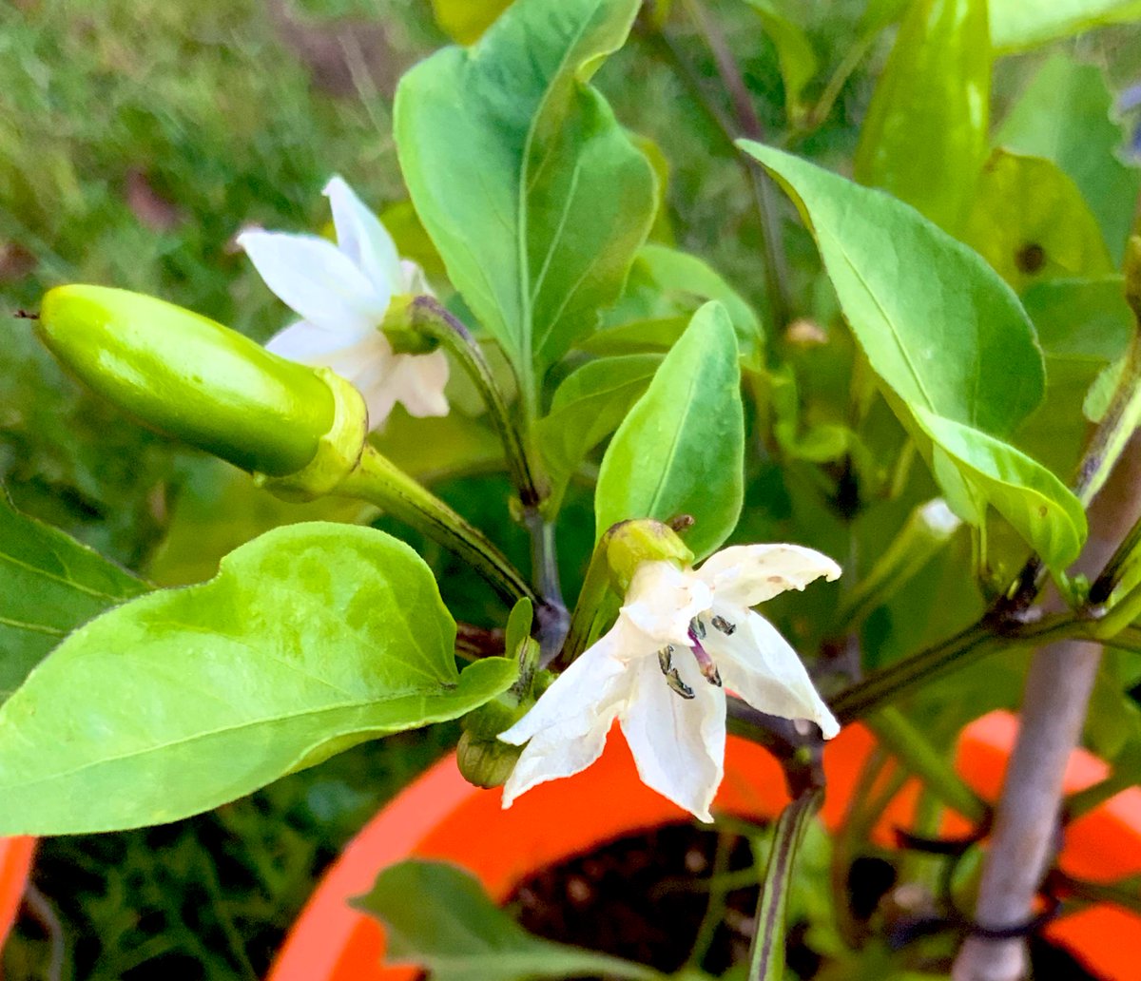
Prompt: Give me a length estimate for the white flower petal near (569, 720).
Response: 13 millimetres

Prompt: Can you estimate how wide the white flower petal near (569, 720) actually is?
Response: 5 millimetres

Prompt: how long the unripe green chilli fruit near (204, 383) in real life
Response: 23 millimetres

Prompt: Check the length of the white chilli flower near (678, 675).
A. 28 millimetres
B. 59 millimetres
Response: A

